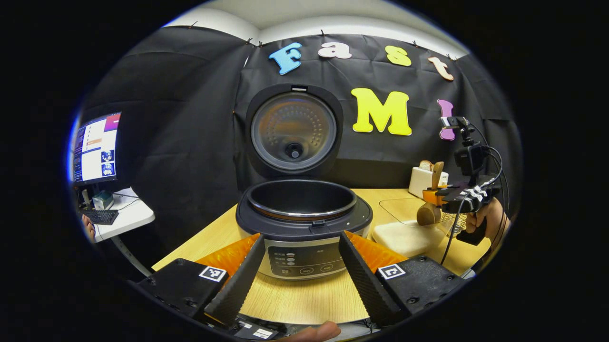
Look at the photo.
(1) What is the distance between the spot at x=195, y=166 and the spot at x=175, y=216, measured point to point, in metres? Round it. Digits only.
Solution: 0.35
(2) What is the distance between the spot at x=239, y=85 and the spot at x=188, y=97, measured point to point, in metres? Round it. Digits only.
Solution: 0.34
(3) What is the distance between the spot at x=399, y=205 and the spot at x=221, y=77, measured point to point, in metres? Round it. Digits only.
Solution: 1.23
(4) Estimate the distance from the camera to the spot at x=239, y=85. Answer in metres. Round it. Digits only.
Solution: 0.76
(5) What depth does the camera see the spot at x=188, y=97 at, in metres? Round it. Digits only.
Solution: 0.56
